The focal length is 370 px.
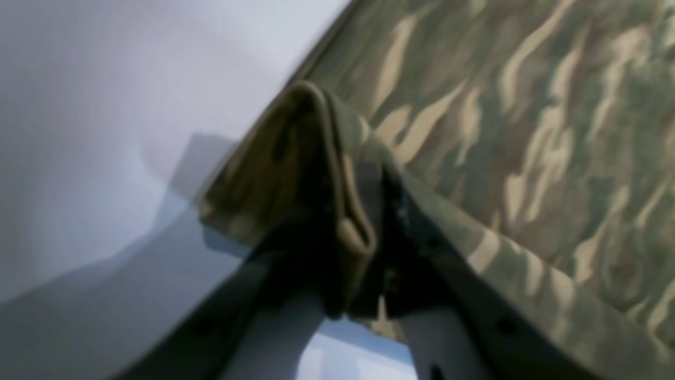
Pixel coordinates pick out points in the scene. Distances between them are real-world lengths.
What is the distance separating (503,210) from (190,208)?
0.529 ft

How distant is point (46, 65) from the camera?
0.469 ft

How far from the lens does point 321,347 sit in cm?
15.8

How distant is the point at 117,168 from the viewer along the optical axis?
145mm

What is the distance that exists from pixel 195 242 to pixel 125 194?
0.03 metres

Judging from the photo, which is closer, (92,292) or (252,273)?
(252,273)

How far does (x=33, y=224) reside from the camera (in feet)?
0.44

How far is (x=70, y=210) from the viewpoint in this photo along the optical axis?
0.452ft

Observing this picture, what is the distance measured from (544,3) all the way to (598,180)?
0.402 feet

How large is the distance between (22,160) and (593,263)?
0.28m

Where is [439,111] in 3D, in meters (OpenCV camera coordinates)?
(0.055, -0.042, 0.196)

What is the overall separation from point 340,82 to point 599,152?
0.19 meters

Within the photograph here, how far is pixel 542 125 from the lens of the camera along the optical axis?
0.22 metres

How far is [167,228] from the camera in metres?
0.15

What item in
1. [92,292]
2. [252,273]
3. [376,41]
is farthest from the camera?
[376,41]

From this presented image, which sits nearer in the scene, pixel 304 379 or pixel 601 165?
pixel 304 379

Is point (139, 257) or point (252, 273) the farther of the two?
point (139, 257)

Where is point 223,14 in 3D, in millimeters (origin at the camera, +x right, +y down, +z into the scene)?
(-49, -76, 167)

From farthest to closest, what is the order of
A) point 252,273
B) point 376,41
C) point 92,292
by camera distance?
point 376,41, point 92,292, point 252,273

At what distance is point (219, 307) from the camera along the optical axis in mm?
67

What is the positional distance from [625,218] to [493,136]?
4.72 inches

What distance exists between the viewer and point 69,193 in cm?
13.8

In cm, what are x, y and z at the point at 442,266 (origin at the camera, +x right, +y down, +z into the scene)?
(2.2, 1.6, 7.5)
